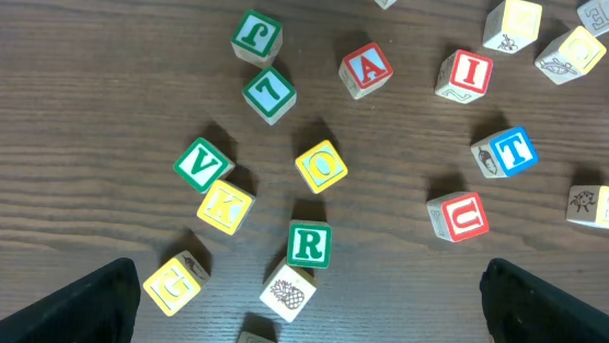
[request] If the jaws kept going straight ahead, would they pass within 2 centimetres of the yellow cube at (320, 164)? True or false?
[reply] false
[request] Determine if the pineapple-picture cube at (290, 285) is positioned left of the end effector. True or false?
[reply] true
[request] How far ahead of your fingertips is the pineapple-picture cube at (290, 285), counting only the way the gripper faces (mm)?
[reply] 113 millimetres
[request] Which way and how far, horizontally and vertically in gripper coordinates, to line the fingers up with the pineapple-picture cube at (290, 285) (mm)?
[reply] 11 millimetres left, then 120 millimetres down
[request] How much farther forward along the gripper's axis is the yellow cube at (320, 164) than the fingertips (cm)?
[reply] 15.9 centimetres
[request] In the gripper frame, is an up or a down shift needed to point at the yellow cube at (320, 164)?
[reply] down
